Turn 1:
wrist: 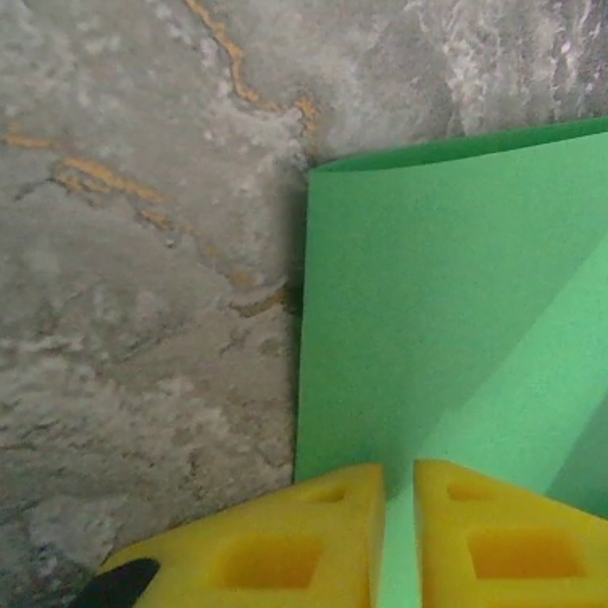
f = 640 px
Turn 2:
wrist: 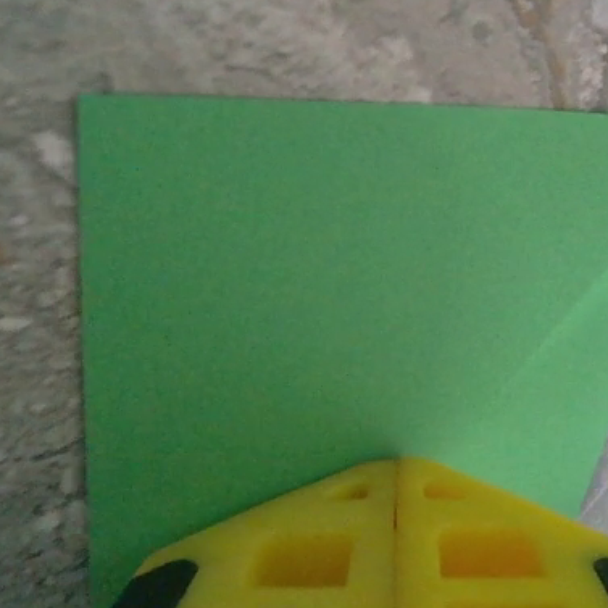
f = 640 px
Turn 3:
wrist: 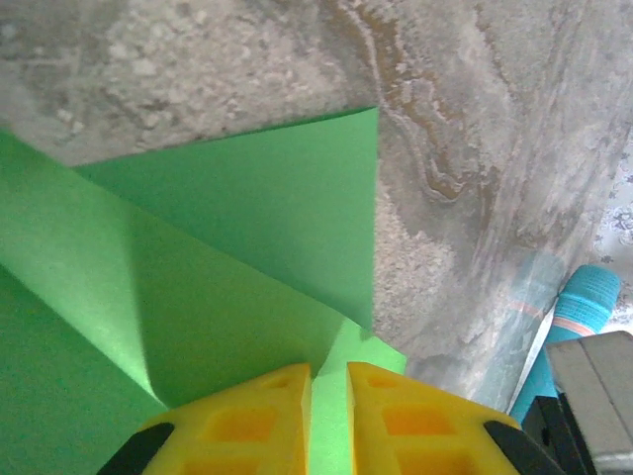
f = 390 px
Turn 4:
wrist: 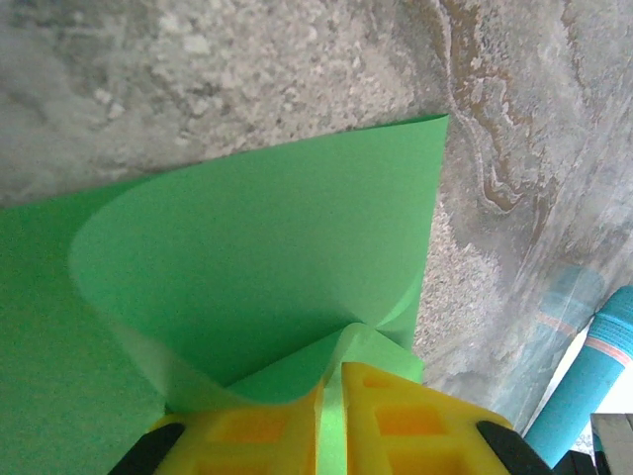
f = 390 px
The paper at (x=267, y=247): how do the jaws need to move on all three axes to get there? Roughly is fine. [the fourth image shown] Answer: Left by 10 millimetres / up by 41 millimetres / back by 10 millimetres
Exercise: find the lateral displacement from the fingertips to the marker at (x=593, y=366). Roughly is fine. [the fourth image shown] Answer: Right by 239 millimetres
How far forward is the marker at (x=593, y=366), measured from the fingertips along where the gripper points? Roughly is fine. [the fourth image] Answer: 193 millimetres
